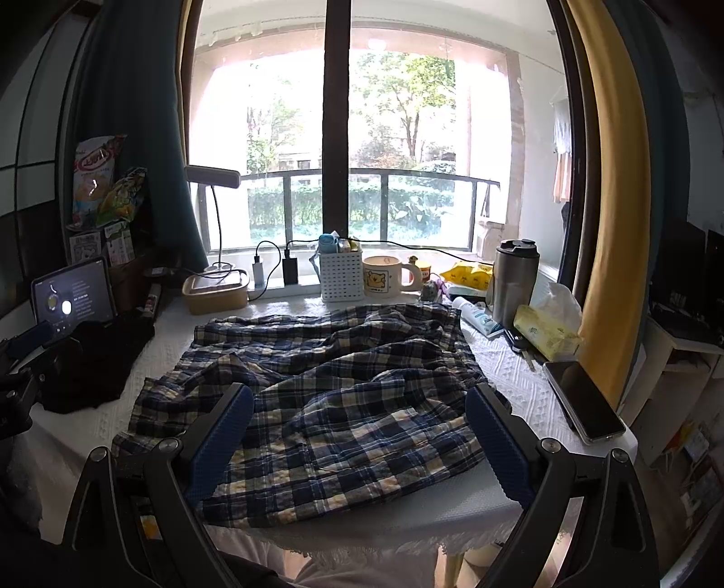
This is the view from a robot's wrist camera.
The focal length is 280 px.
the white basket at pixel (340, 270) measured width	94 millimetres
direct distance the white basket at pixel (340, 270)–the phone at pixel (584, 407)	528 millimetres
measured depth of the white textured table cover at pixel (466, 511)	192 millimetres
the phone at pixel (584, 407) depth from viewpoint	254 millimetres
